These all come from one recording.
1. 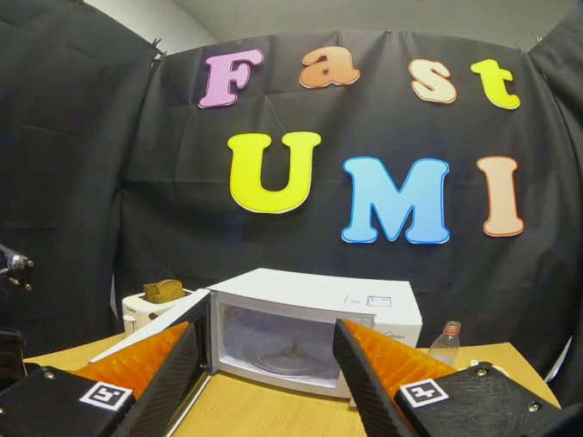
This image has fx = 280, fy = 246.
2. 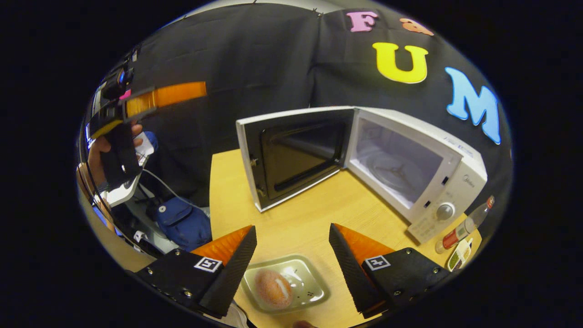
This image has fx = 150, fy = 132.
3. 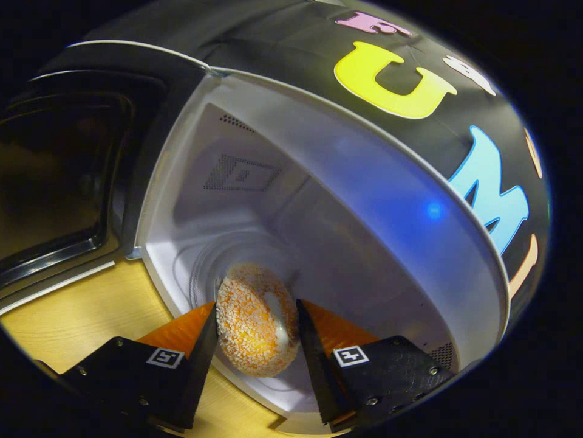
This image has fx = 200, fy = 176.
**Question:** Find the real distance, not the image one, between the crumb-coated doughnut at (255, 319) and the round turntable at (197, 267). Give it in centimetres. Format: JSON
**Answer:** {"answer_cm": 12.0}

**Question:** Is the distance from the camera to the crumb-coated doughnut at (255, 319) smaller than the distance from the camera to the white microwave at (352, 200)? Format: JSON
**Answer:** {"answer": false}

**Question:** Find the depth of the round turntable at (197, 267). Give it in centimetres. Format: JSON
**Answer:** {"answer_cm": 19.4}

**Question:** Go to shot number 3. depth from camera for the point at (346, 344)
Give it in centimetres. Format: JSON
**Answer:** {"answer_cm": 7.8}

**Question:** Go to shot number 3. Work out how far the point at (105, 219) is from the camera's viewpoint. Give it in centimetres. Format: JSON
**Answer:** {"answer_cm": 11.0}

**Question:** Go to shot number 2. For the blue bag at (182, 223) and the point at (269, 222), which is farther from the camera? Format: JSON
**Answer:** {"answer": "blue bag at (182, 223)"}

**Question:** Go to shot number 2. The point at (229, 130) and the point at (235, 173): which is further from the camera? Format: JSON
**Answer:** {"answer": "point at (229, 130)"}

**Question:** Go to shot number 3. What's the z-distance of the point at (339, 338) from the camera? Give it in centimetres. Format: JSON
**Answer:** {"answer_cm": 8.5}

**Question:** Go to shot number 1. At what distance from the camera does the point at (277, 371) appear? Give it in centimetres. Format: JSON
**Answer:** {"answer_cm": 51.9}

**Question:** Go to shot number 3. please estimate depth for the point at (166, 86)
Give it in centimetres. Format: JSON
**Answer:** {"answer_cm": 7.4}

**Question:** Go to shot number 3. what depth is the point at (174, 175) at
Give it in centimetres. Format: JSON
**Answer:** {"answer_cm": 13.3}

